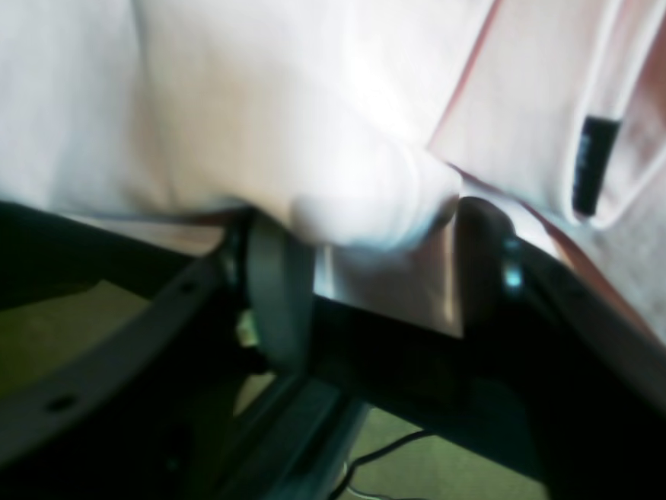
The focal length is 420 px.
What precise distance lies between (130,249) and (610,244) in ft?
0.48

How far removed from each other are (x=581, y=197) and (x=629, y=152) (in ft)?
0.05

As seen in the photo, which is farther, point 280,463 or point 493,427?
point 280,463

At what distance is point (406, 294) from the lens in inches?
4.88

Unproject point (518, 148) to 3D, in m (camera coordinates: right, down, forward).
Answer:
(0.043, -0.024, 0.093)

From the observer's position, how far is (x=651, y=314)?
8.9 centimetres

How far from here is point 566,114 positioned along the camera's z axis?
8.6cm

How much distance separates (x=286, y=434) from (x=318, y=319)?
0.11m

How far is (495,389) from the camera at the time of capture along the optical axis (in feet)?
0.42

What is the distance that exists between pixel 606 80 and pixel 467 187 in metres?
0.04

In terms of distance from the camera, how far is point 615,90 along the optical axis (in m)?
0.09

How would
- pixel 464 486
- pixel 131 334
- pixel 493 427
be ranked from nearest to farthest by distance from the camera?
pixel 131 334 < pixel 493 427 < pixel 464 486

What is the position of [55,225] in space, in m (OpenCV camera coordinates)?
(-0.105, -0.009, 0.173)

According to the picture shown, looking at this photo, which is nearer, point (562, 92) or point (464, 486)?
point (562, 92)

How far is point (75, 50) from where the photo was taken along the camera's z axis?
129 mm

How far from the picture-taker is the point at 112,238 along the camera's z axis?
0.496 ft

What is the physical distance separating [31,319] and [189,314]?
1251mm

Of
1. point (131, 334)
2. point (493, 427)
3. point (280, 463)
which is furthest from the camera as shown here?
point (280, 463)

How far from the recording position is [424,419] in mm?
141

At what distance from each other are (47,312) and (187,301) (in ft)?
3.99

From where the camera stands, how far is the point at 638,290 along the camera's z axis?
0.293 feet

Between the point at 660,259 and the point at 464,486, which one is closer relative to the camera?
the point at 660,259

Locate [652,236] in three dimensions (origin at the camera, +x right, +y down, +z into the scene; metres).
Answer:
(0.072, -0.003, 0.086)
